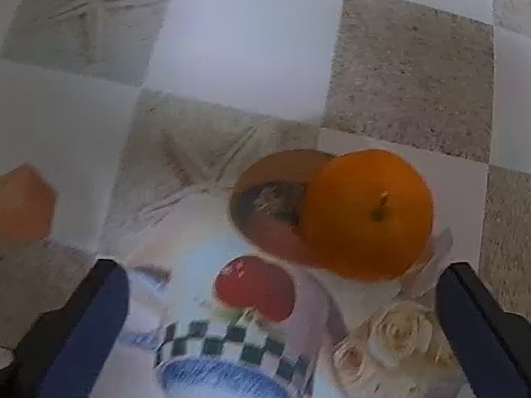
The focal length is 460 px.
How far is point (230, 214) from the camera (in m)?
0.153
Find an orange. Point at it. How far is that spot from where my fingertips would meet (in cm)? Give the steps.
Where the fingertips would meet: pixel (277, 258), depth ≈ 13.1 cm
Orange: pixel (368, 207), depth ≈ 12.4 cm
Ahead = object depth - fingertip depth = 12.4 - 13.1 = -0.7 cm
Right of the fingertips ≈ 2.5 cm
Down from the fingertips ≈ -1.6 cm
Total distance = √(ahead² + right² + down²) = √((-0.7)² + 2.5² + (-1.6)²) = 3.0 cm
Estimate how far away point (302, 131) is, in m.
0.164
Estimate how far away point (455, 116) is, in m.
0.169
